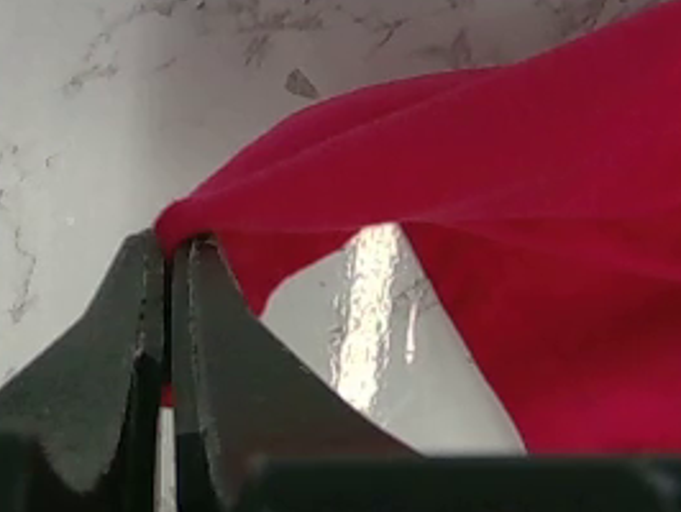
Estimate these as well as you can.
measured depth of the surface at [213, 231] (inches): 5.8
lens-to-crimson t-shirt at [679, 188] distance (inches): 11.5
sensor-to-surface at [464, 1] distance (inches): 11.7
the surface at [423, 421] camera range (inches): 13.1
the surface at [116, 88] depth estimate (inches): 11.0
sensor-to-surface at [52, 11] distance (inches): 10.6
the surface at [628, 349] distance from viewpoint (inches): 12.6
